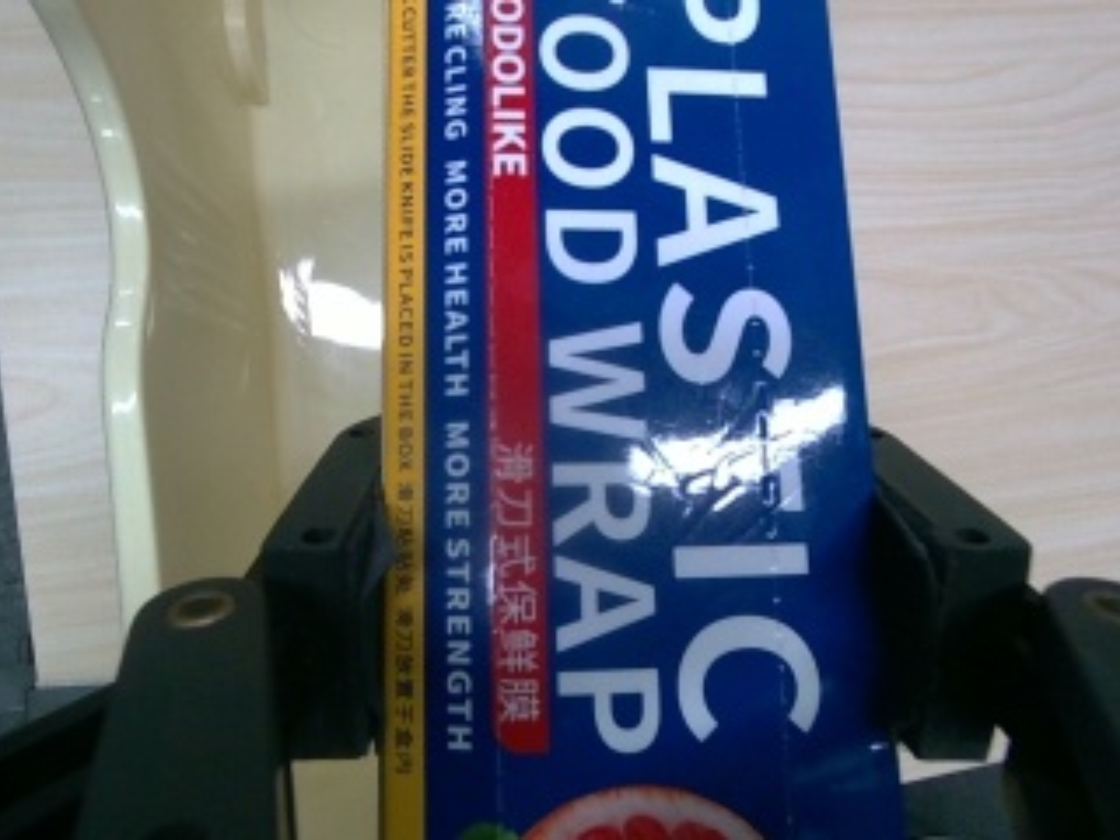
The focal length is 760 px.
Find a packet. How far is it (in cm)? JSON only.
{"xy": [631, 673], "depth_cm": 8.1}
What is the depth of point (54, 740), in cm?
6.5
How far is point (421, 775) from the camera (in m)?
0.078
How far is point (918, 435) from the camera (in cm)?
40.1
